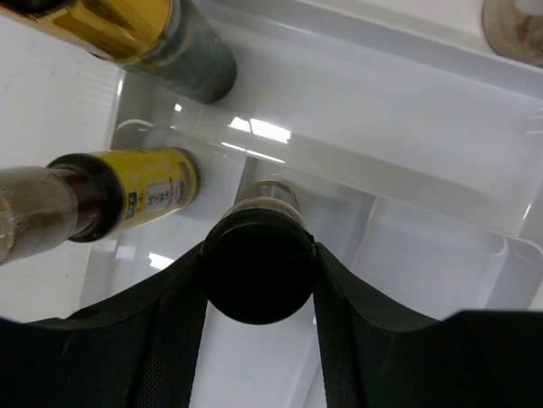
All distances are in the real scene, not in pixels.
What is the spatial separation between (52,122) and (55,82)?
28 millimetres

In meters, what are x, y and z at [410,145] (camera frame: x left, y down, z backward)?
(-0.090, -0.038, -0.228)

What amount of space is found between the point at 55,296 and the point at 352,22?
0.29 metres

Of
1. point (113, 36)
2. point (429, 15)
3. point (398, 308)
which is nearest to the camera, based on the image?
point (398, 308)

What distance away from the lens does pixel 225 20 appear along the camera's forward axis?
0.23m

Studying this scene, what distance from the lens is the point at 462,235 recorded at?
0.23 m

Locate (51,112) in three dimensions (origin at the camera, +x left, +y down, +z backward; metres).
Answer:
(0.157, -0.066, -0.251)

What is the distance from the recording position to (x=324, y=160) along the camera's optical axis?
23.5cm

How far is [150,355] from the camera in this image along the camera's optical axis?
77 mm

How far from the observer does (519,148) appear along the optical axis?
0.725 feet

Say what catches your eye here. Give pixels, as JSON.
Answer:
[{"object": "small dark-brown bottle", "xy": [264, 197]}]

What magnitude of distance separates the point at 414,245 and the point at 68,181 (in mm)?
204

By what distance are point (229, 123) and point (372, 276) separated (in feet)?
0.47

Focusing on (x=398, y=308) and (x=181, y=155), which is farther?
(x=181, y=155)

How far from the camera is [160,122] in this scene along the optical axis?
24.2 centimetres

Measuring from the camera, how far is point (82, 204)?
12.5cm

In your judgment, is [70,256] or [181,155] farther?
[70,256]

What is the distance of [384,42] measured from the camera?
8.68 inches
